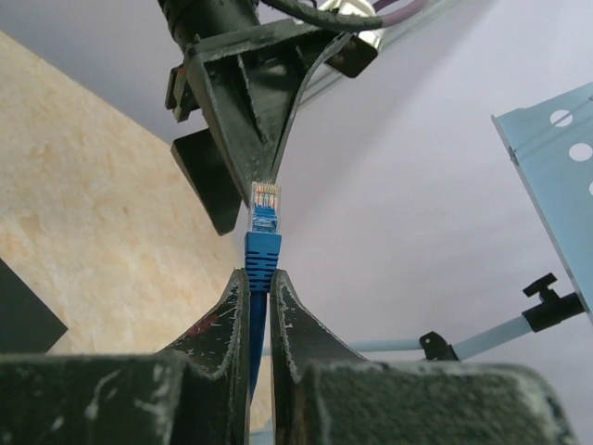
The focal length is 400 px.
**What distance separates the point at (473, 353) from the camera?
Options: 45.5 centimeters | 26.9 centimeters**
45.5 centimeters

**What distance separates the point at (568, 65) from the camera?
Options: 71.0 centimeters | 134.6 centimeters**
71.0 centimeters

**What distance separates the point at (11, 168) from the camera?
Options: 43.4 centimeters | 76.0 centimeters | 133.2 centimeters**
43.4 centimeters

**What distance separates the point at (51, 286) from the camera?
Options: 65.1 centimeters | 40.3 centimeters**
40.3 centimeters

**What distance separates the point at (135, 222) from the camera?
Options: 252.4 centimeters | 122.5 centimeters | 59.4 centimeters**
59.4 centimeters

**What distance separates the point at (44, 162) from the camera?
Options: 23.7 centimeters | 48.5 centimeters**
48.5 centimeters

